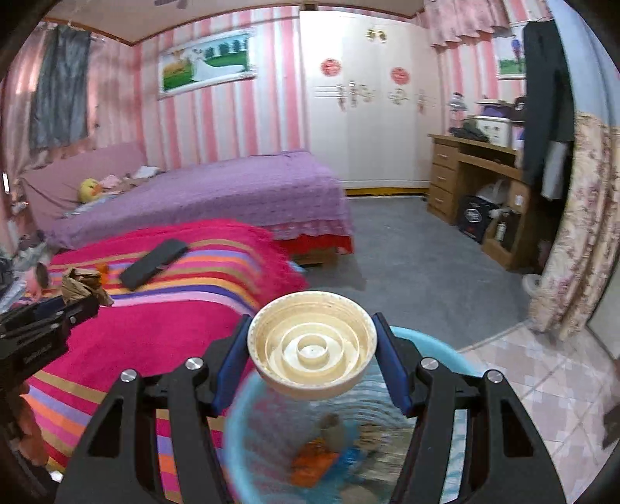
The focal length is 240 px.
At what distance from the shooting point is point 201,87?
2189mm

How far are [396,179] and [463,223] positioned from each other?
3.475ft

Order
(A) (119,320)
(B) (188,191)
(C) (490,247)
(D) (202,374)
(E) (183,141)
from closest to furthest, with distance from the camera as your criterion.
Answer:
(D) (202,374) → (A) (119,320) → (B) (188,191) → (C) (490,247) → (E) (183,141)

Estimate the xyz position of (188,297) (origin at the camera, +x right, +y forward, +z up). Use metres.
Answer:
(-0.178, 0.311, -0.062)

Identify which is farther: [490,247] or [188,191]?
[490,247]

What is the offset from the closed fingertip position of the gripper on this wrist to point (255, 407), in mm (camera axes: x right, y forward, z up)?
(-53, 59, -107)

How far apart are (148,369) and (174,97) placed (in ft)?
10.828

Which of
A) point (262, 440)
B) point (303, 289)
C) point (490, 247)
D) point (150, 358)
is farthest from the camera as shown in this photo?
point (490, 247)

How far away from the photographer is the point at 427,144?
2.262 m

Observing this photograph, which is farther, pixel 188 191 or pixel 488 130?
pixel 488 130

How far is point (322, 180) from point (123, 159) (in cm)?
260.9

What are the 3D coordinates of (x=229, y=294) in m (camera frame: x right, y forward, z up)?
(-0.119, 0.336, -0.059)

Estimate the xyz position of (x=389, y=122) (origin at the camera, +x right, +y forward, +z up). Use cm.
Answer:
(82.3, 213.7, 138.3)

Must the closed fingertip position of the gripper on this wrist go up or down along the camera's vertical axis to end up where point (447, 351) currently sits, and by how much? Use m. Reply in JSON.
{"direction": "down", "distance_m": 0.070}

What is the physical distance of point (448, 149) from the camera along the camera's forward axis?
157.9cm

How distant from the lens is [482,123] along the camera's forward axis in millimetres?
1369

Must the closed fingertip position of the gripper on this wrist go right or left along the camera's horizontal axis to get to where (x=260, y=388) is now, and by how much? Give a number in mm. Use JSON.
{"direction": "left", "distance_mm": 49}

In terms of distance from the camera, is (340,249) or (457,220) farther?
(457,220)

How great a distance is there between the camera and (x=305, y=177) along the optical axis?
3.529ft

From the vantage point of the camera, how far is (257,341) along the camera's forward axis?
106 millimetres

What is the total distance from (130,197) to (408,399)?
6.128 ft

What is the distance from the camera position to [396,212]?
2.051 metres

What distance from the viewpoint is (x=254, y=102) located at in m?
2.420

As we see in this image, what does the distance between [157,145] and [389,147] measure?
2.895m

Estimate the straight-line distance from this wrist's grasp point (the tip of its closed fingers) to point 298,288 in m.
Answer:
0.414

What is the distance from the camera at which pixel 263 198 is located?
1.033 meters
